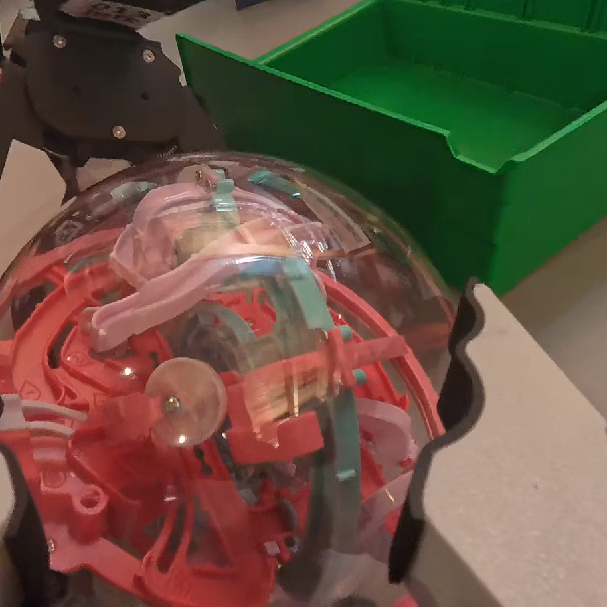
Where along the depth axis is the point at <152, 275>, counting from the camera in meters? Round it. Answer in JSON.
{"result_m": 0.14}
In this picture, how far from the camera is the point at <489, 282> in meters? Round it. Answer in JSON.
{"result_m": 0.29}
I'd like the distance from the camera to the point at <483, 598>. In meters, please. Round it. Answer in JSON.
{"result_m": 0.06}
